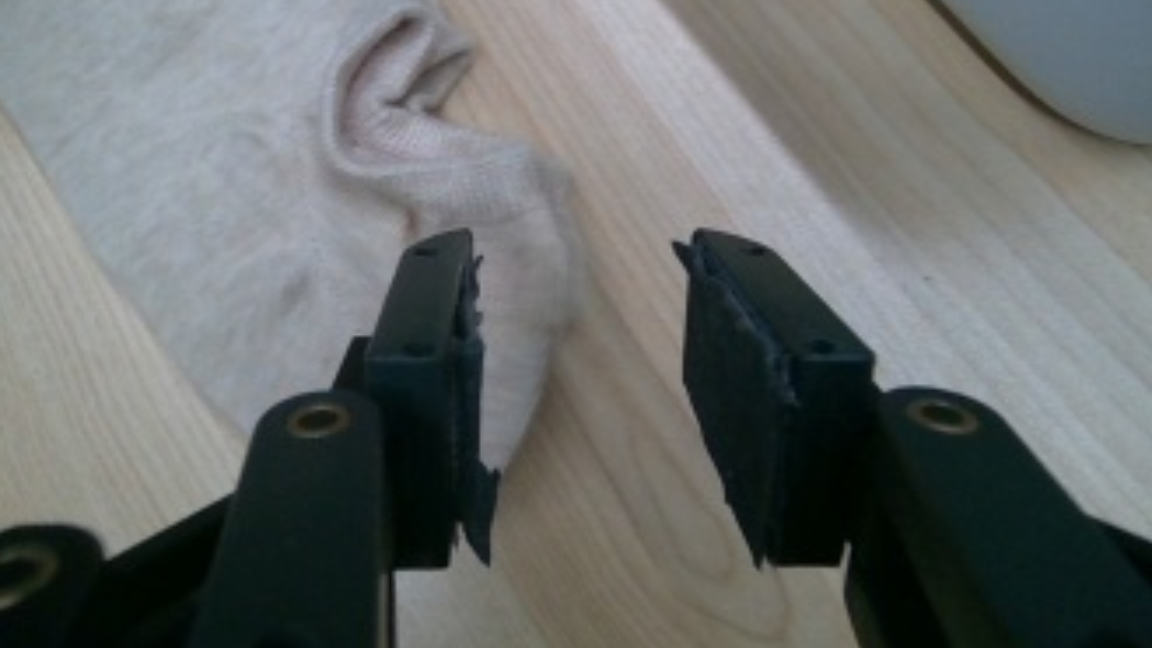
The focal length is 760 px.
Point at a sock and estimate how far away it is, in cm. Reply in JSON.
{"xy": [222, 57], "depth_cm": 16.7}
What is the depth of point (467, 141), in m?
0.156
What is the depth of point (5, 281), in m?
0.159
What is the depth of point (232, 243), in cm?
15.7
